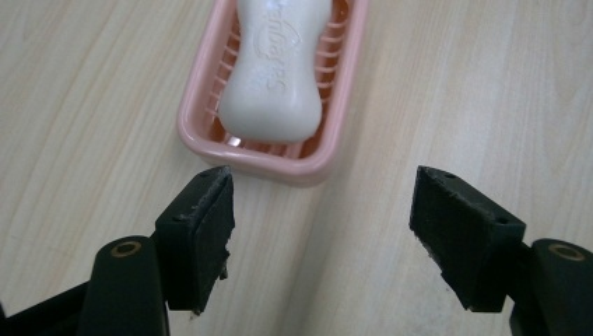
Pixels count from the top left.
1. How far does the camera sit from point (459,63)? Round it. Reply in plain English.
Estimated at 0.18 meters.
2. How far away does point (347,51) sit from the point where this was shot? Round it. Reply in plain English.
Looks like 0.16 meters.
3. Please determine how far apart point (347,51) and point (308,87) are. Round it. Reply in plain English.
Just about 0.03 meters.
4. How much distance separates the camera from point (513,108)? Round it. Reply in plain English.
About 0.18 meters from the camera.
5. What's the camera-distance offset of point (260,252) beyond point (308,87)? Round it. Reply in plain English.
Something like 0.03 meters.
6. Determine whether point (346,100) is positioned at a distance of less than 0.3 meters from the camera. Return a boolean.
True
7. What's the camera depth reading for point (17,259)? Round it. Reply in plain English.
Estimated at 0.18 meters.
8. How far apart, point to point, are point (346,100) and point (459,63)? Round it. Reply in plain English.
approx 0.09 meters
